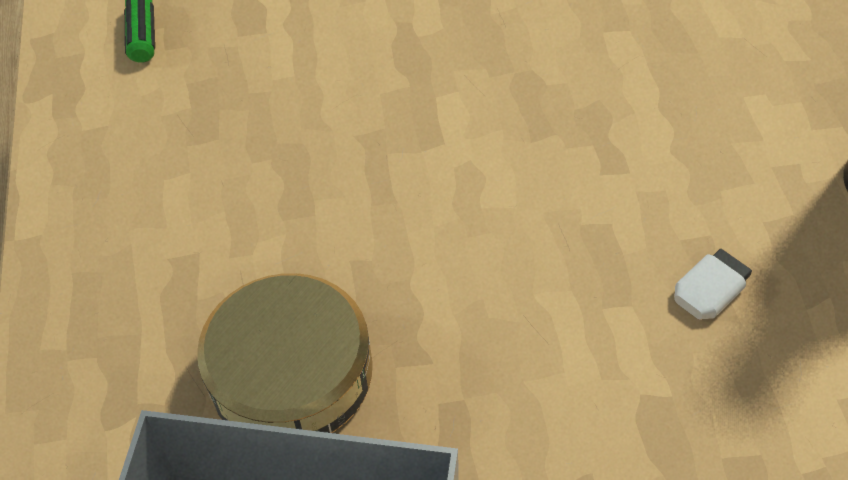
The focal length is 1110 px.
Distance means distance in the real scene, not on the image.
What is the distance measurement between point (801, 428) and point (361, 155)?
28.8cm

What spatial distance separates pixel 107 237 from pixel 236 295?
0.113 m

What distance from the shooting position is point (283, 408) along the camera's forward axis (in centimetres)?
52.6

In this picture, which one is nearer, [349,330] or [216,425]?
[216,425]

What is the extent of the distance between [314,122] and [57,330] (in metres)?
0.195

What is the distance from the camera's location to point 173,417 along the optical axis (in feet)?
1.608

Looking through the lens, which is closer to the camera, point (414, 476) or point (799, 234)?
point (414, 476)

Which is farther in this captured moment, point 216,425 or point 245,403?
point 245,403

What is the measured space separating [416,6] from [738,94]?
21.5cm

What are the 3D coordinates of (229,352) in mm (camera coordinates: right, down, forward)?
(-95, 55, 545)

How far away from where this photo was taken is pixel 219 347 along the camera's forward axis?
547 millimetres

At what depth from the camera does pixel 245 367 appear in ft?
1.772

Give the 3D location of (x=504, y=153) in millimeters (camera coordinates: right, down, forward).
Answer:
(48, -51, 659)

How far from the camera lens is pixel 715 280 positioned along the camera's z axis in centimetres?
58.9

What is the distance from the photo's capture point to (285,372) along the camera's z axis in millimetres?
538

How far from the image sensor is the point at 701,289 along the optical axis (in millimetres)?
586

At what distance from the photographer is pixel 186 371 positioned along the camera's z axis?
0.580m
